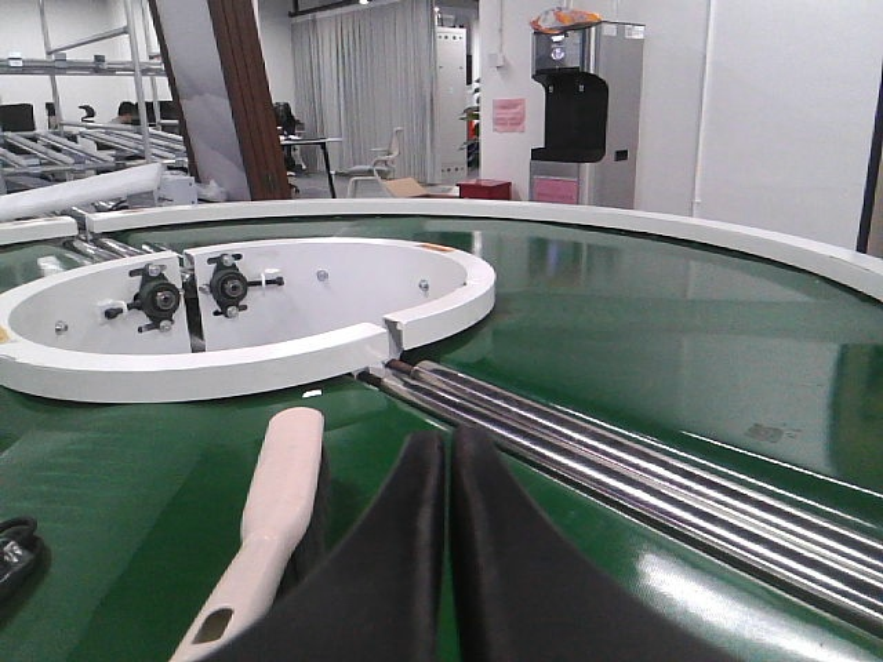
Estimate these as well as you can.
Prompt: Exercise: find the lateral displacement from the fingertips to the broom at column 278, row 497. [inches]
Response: 3.4 to the left

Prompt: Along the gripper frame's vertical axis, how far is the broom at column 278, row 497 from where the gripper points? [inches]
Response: 6.3 down

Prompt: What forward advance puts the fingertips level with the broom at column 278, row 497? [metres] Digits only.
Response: 0.208

